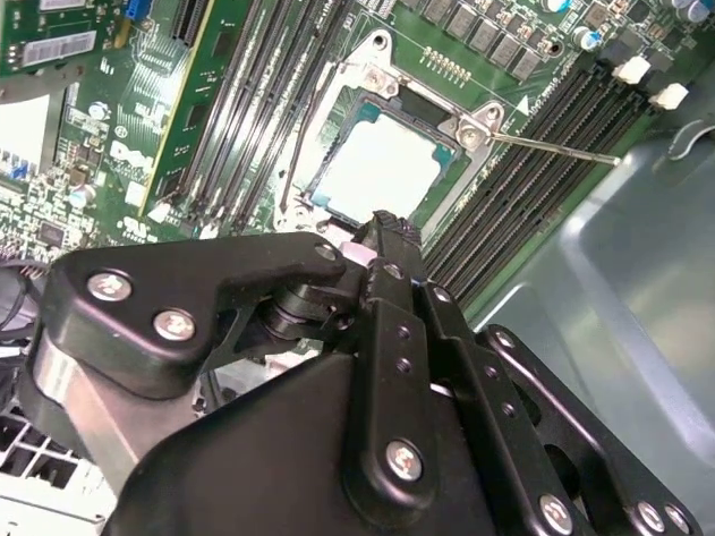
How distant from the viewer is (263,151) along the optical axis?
7.92 inches

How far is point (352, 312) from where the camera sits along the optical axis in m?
0.11

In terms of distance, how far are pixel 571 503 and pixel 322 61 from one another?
0.17m

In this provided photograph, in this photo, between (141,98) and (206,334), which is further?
(141,98)

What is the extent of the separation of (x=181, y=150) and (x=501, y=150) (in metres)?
0.14

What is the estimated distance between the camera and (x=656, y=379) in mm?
148

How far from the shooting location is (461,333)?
112 millimetres

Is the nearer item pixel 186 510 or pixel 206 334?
pixel 186 510

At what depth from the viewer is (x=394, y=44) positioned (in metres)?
0.18

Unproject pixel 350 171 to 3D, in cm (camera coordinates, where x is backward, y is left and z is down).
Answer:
(-20.0, 0.3, -4.3)

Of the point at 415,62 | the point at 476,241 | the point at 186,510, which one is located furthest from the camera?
the point at 476,241

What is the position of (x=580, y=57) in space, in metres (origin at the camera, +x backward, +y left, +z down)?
(-0.177, -0.089, -0.084)

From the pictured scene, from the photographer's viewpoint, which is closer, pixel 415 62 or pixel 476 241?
pixel 415 62

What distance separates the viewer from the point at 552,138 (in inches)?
7.71

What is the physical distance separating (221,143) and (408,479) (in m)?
0.17

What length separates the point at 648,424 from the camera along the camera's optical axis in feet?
0.47

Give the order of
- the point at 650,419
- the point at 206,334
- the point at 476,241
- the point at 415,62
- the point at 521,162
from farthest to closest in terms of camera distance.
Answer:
the point at 476,241
the point at 521,162
the point at 415,62
the point at 650,419
the point at 206,334

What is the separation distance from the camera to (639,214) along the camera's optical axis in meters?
0.18

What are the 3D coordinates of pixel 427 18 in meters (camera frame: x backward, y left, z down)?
(-0.168, -0.027, -0.094)

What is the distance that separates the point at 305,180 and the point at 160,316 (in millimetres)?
147

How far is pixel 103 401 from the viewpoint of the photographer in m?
0.06

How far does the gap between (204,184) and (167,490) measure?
0.18 m

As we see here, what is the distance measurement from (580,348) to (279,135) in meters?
0.15
